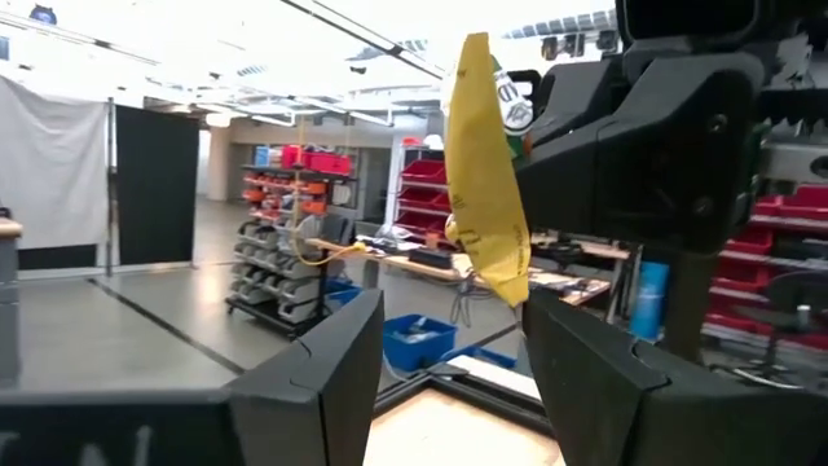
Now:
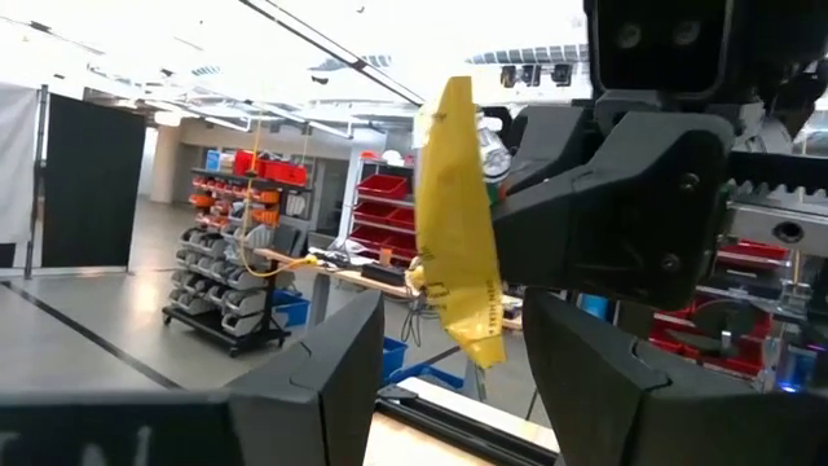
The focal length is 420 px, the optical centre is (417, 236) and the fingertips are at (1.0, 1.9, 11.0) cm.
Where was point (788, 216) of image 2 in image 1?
[824, 150]
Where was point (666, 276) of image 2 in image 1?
[699, 219]
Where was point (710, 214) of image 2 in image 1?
[742, 154]
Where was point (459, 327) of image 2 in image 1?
[490, 271]
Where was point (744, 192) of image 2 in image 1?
[788, 132]
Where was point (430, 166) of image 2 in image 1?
[454, 122]
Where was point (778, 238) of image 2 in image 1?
[816, 175]
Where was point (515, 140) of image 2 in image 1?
[544, 99]
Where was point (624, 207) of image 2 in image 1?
[653, 154]
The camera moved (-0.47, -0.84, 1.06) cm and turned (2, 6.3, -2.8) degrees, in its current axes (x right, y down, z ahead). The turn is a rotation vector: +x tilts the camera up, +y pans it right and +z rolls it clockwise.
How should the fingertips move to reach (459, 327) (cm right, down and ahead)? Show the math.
Same point in image 1: (490, 271)
Lens distortion: small
With the camera's turn undone = (490, 271) rotated by (-2, -6.3, 2.8) degrees = (441, 288)
Parallax in y = 288 - 327 = -39 px
Pixels from centre = 288 - 236 = 52 px
Depth = (focal length × move down - pixels from centre × move ahead) / parallax = (420 × (-0.84) - 52 × 1.06) / (-39) = (-352.8 - 55.12) / (-39) = -407.92 / (-39) = 10.5 cm
Right of the camera = (x - centre x) × depth / focal length = (459 - 417) × 10.5 / 420 = 1.1 cm
Down from the camera = (y - centre y) × depth / focal length = (327 - 236) × 10.5 / 420 = 2.3 cm
From the fingertips = (right, down, depth) - fingertips = (1.1, 2.3, 10.5) - (1.0, 1.9, 11.0) = (0.1, 0.4, -0.5) cm
Is that point where the fingertips would close? yes
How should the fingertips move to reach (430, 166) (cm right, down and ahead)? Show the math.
Same point in image 1: (454, 122)
Lens distortion: small
With the camera's turn undone = (454, 122) rotated by (-2, -6.3, 2.8) degrees = (413, 139)
Parallax in y = 139 - 166 = -27 px
Pixels from centre = 139 - 236 = -97 px
Depth = (focal length × move down - pixels from centre × move ahead) / parallax = (420 × (-0.84) - (-97) × 1.06) / (-27) = (-352.8 - (-102.82)) / (-27) = -249.98 / (-27) = 9.3 cm
Right of the camera = (x - centre x) × depth / focal length = (430 - 417) × 9.3 / 420 = 0.3 cm
Down from the camera = (y - centre y) × depth / focal length = (166 - 236) × 9.3 / 420 = -1.6 cm
From the fingertips = (right, down, depth) - fingertips = (0.3, -1.6, 9.3) - (1.0, 1.9, 11.0) = (-0.7, -3.5, -1.7) cm
Is that point where the fingertips would close? no
